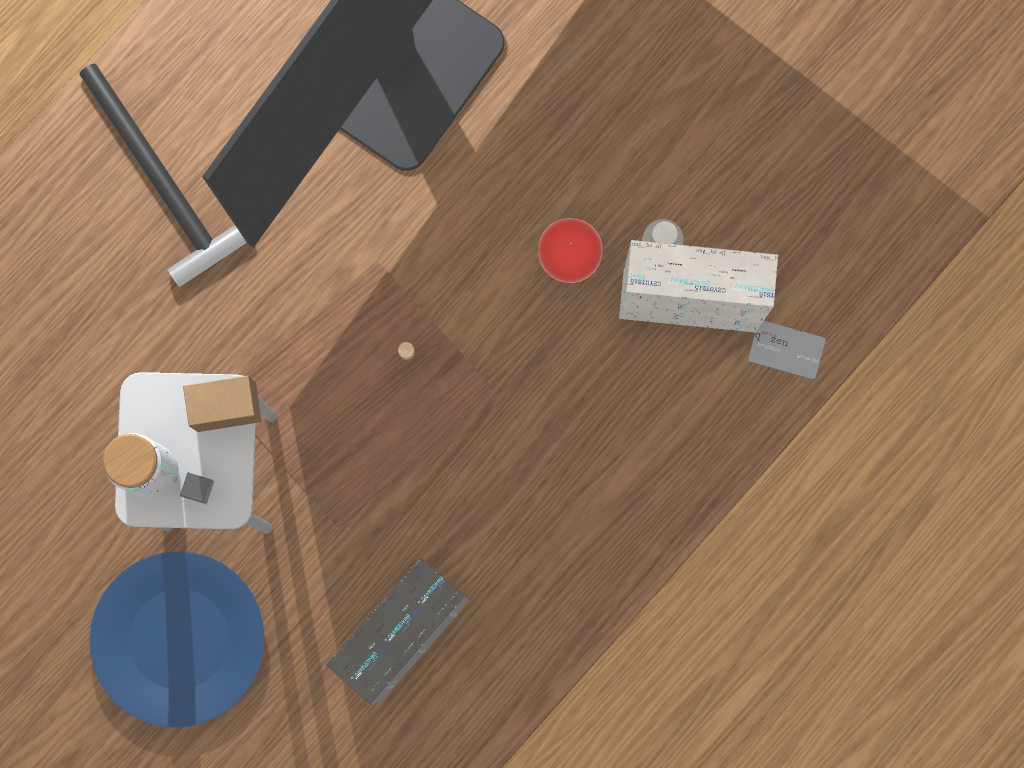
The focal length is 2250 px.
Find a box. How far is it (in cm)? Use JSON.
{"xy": [222, 404], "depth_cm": 243.0}
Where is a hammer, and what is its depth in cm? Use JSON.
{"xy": [163, 185], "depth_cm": 279.1}
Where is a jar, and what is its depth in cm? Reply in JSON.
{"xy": [140, 466], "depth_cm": 234.6}
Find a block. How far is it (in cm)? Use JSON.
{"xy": [197, 488], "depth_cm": 246.2}
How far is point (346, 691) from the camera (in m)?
2.740
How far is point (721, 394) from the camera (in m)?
2.780
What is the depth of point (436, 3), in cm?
283.2
